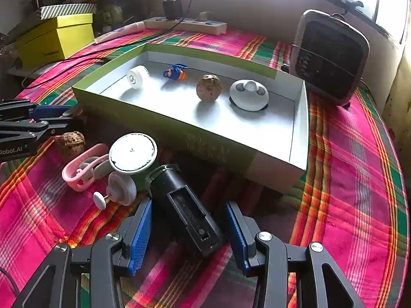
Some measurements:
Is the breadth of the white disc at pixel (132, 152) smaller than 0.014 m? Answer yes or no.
no

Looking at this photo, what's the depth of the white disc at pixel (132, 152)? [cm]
11.8 cm

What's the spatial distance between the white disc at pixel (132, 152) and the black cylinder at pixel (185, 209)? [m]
0.051 m

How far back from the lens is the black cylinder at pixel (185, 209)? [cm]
10.5 cm

